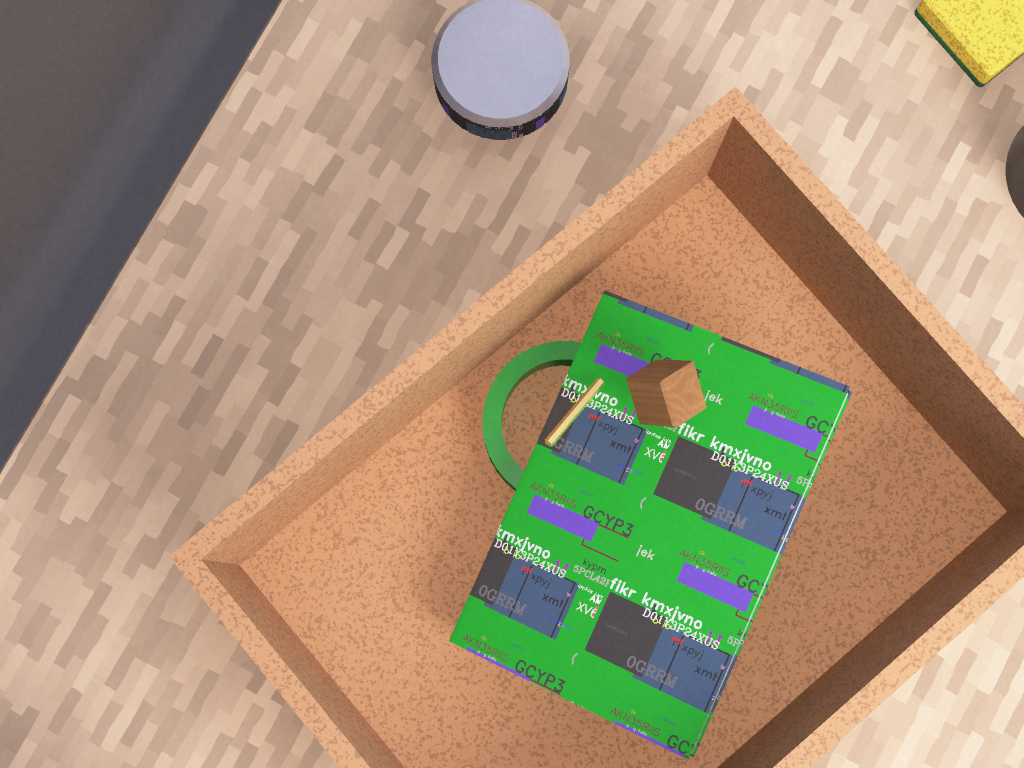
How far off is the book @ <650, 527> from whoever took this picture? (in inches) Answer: about 34.1 inches
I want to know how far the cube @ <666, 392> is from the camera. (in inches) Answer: about 32.8 inches
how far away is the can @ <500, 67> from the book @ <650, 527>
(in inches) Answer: about 11.7 inches
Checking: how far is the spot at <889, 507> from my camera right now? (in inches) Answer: about 36.7 inches
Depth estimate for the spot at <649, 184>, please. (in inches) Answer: about 33.1 inches
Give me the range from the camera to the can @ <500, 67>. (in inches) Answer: about 37.0 inches
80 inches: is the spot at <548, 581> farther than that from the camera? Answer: no
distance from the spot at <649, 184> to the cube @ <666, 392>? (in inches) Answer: about 4.5 inches
